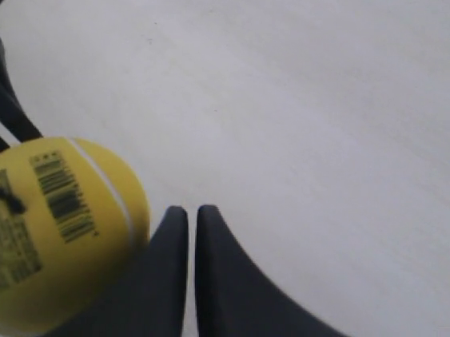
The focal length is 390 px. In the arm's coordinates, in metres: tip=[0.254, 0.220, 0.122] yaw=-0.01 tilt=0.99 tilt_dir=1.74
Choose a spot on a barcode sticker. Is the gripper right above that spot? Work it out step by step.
Barcode sticker: at (61, 189)
Going straight down, the gripper lands at: (247, 314)
Error right in the image ≈ -0.032 m
Error up in the image ≈ 0.007 m
Image right, in the arm's axes = (cos(yaw), sin(yaw)) = (cos(-0.01), sin(-0.01)) = (1.000, -0.010)
Image up, in the arm's axes = (-sin(yaw), cos(yaw)) = (0.010, 1.000)
Move = error right × image right + error up × image up = -0.032 × (1.000, -0.010) + 0.007 × (0.010, 1.000) = (-0.032, 0.007) m
Target = tip + move = (0.254, 0.220) + (-0.032, 0.007) = (0.222, 0.227) m
Distance to move = √((-0.032)² + 0.007²) = 0.033 m
Lined up (within 0.02 m)? 0.033 ≥ 0.02, so no
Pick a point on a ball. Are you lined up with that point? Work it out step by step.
Ball: at (23, 272)
Going straight down, the gripper lands at: (247, 314)
Error right in the image ≈ -0.041 m
Error up in the image ≈ -0.013 m (measured parallel to the ground, though from here the point appears above the landing spot)
Image right, in the arm's axes = (cos(yaw), sin(yaw)) = (cos(-0.01), sin(-0.01)) = (1.000, -0.010)
Image up, in the arm's axes = (-sin(yaw), cos(yaw)) = (0.010, 1.000)
Move = error right × image right + error up × image up = -0.041 × (1.000, -0.010) + (-0.013) × (0.010, 1.000) = (-0.041, -0.013) m
Target = tip + move = (0.254, 0.220) + (-0.041, -0.013) = (0.213, 0.207) m
Distance to move = √((-0.041)² + (-0.013)²) = 0.043 m
Lined up (within 0.02 m)? 0.043 ≥ 0.02, so no
